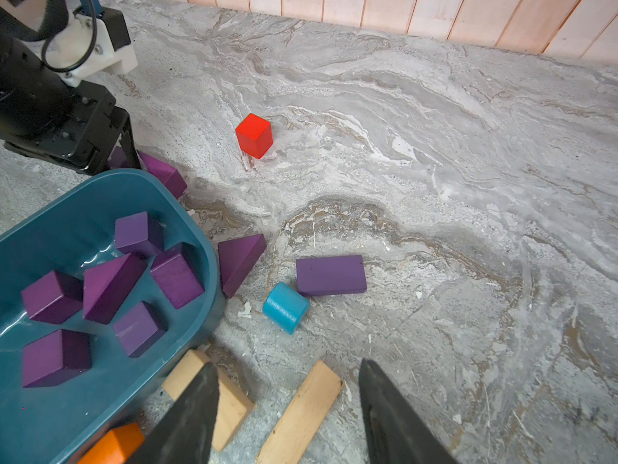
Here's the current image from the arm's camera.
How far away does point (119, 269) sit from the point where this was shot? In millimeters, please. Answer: 219 mm.
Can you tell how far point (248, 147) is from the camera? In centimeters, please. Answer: 29.7 cm.
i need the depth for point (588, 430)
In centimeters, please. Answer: 20.1 cm.
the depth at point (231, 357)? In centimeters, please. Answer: 21.7 cm.
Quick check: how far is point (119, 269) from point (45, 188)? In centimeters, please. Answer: 18.6 cm.
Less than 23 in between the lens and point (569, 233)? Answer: Yes.
